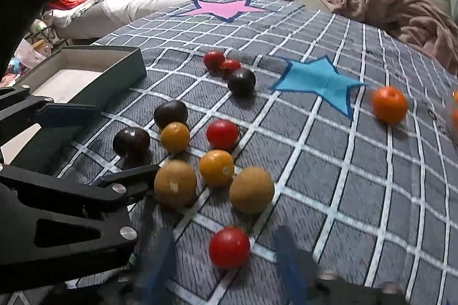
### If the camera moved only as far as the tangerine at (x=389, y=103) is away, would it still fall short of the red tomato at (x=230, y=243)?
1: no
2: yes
1: no

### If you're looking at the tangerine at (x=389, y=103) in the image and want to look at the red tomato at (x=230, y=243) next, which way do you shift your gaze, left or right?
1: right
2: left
2: left

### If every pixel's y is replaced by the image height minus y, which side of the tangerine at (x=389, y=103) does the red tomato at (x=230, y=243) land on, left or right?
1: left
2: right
1: left

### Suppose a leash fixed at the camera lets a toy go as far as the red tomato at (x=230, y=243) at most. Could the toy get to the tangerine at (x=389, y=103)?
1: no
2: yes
1: no

